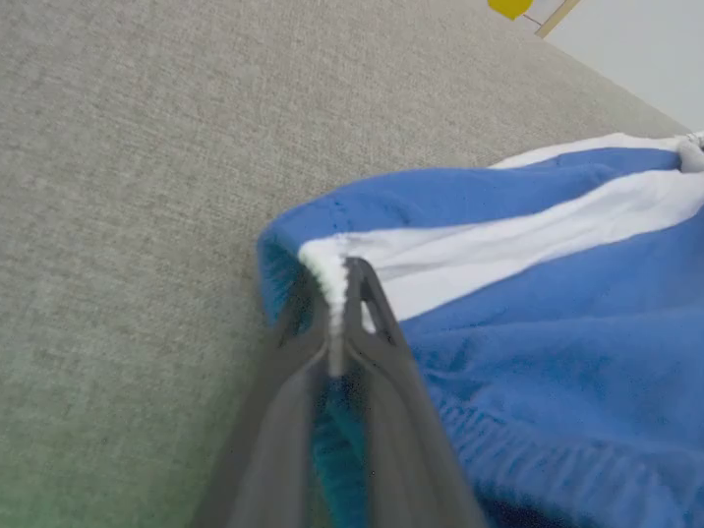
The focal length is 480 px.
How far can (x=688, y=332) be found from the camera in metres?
0.144

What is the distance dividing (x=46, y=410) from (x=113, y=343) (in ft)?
0.052

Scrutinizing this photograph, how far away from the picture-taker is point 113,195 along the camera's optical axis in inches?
4.00

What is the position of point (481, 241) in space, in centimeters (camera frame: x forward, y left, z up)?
(13.9, -3.6, 0.7)

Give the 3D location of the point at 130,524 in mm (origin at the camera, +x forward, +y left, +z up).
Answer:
(80, 38, -44)

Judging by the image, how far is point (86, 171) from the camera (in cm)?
10.1

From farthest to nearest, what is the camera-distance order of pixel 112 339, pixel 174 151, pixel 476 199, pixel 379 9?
pixel 379 9 > pixel 476 199 > pixel 174 151 > pixel 112 339

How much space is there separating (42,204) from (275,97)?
0.235ft

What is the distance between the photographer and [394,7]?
20.4 cm

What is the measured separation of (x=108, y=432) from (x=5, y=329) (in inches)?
1.03

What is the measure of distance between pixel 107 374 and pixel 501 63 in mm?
217

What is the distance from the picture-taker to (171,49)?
0.128 m

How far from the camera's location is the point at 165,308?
0.097m

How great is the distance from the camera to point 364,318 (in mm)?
93

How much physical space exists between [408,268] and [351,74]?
78 mm

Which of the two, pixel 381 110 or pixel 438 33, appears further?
pixel 438 33

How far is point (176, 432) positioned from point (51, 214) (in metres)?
0.051

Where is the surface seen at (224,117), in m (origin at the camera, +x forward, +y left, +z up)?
(0.125, 0.034, 0.040)

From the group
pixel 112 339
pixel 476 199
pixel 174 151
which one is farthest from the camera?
pixel 476 199

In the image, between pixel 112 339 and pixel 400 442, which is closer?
pixel 400 442

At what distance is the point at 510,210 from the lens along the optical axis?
150mm

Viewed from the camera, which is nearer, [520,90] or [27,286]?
[27,286]

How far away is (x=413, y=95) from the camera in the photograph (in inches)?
6.84
